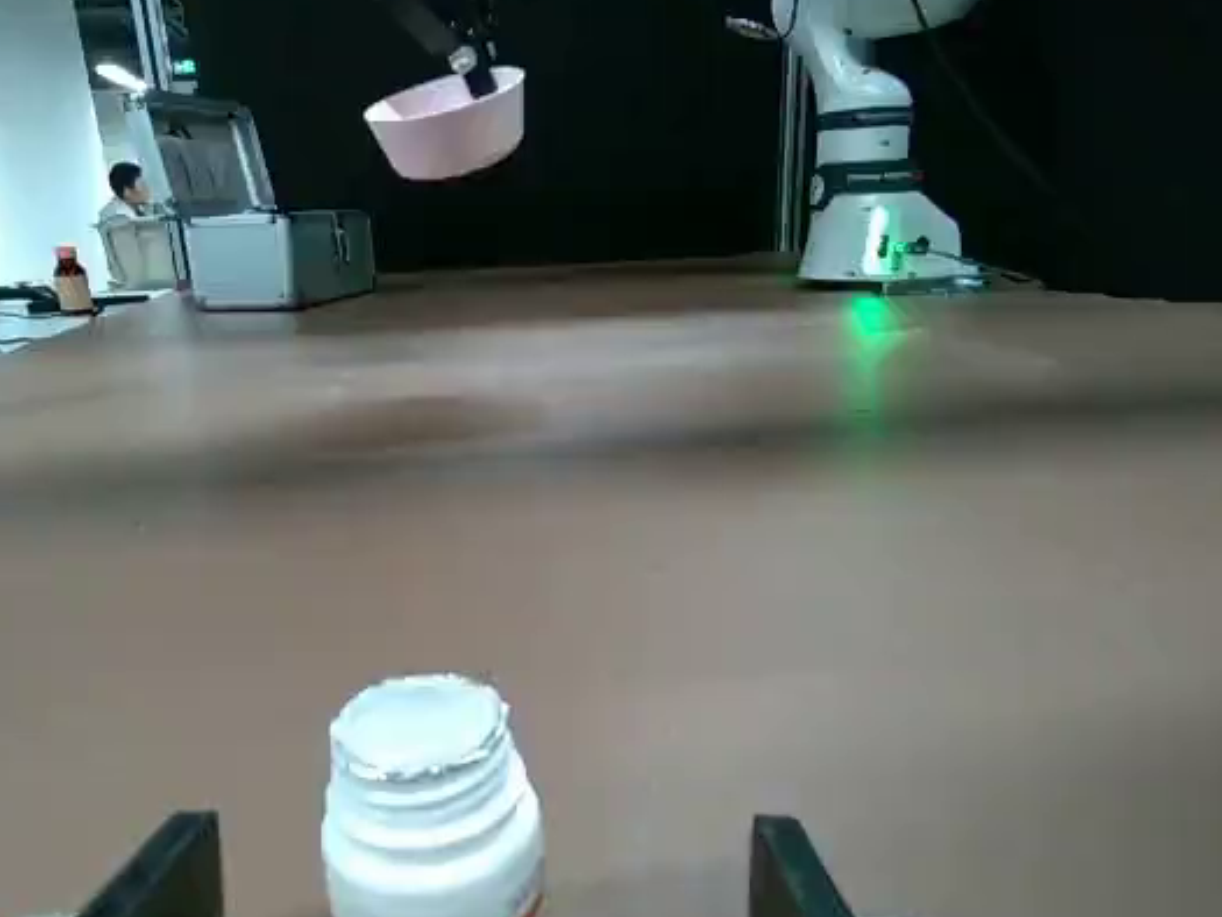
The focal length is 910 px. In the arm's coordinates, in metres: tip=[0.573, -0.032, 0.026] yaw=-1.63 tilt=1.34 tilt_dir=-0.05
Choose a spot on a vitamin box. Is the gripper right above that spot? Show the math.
Vitamin box: at (436, 866)
Where the gripper would land: (491, 826)
Error right in the image ~ -0.005 m
Error up in the image ~ -0.025 m
Image right, in the arm's axes = (cos(yaw), sin(yaw)) = (cos(-1.63), sin(-1.63)) = (-0.059, -0.998)
Image up, in the arm's axes = (-sin(yaw), cos(yaw)) = (0.998, -0.059)
Move = error right * image right + error up * image up = -0.005 * (-0.059, -0.998) + (-0.025) * (0.998, -0.059) = (-0.025, 0.006) m
Target = tip + move = (0.573, -0.032) + (-0.025, 0.006) = (0.548, -0.026) m
Distance to move = sqrt((-0.025)**2 + 0.006**2) = 0.026 m
Lined up (within 0.02 m)? 0.026 >= 0.02, so no
